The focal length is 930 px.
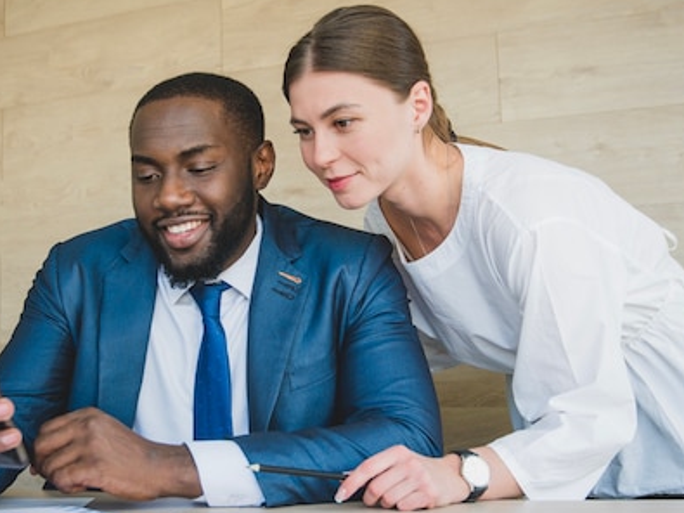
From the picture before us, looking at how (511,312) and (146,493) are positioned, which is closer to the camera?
(146,493)

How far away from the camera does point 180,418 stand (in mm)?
1560

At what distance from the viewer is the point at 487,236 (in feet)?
4.96

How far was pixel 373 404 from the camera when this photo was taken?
4.71 ft

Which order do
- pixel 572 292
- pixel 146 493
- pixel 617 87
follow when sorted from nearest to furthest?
pixel 146 493
pixel 572 292
pixel 617 87

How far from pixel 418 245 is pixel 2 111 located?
1720mm

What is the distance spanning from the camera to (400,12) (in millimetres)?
2471

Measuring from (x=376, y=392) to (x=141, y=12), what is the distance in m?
1.73

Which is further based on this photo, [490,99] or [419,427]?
[490,99]

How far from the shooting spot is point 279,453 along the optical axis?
1240mm

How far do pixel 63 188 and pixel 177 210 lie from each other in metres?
1.25

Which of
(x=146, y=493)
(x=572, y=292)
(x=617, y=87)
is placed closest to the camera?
(x=146, y=493)

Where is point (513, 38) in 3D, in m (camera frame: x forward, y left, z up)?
(2.37, -0.42, 0.54)

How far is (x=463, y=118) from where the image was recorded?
7.86ft

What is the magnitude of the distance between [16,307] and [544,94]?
1612 mm

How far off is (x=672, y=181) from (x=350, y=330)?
41.2 inches

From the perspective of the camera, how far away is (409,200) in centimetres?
166

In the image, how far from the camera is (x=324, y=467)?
1257mm

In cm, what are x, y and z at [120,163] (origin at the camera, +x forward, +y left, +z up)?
(270, 65, 27)

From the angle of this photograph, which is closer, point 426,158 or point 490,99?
point 426,158

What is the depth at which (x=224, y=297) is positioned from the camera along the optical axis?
1656 millimetres

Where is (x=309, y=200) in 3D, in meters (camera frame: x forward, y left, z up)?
(2.49, 0.09, 0.15)

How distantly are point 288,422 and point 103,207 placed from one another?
4.58 ft
